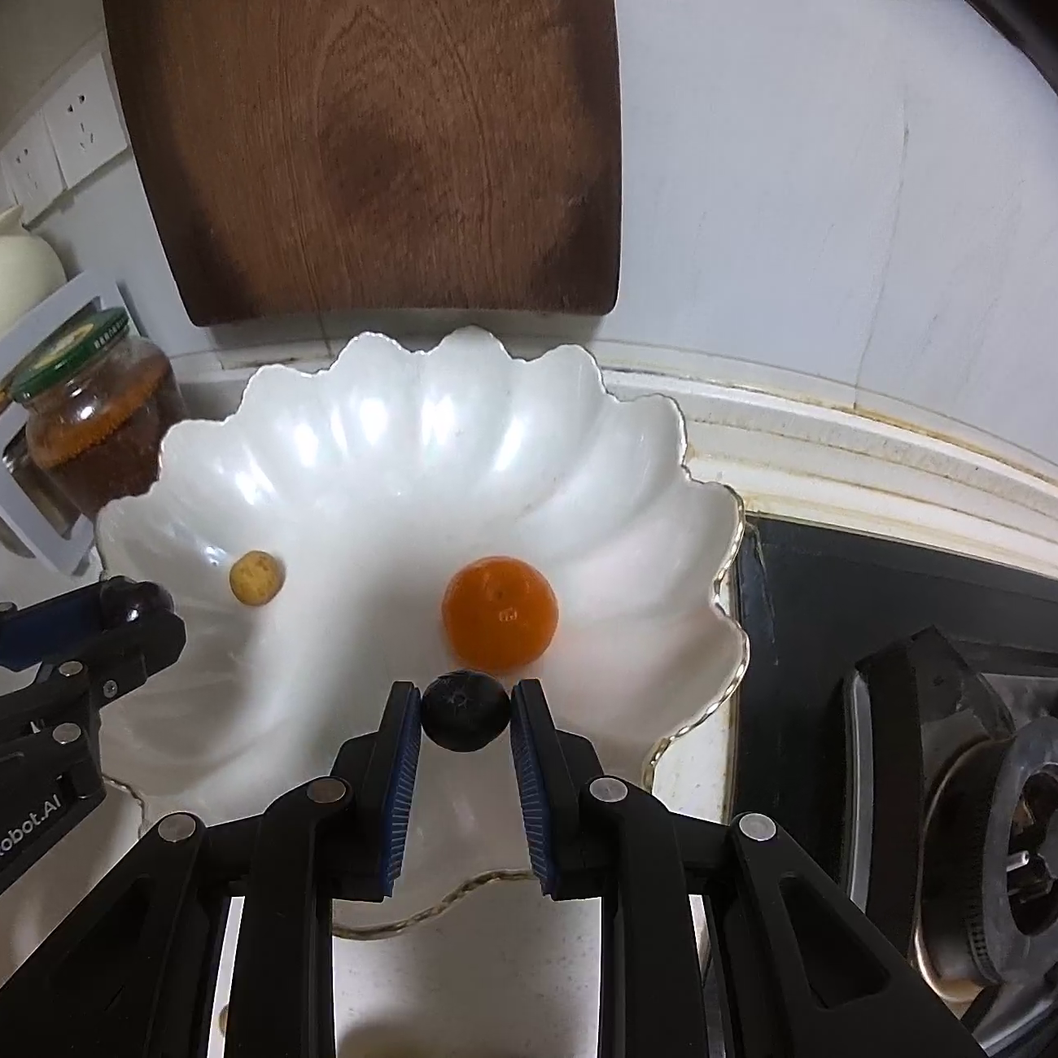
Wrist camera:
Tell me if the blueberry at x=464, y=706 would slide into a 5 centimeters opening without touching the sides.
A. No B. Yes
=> B
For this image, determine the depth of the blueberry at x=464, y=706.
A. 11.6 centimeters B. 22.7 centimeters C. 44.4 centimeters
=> A
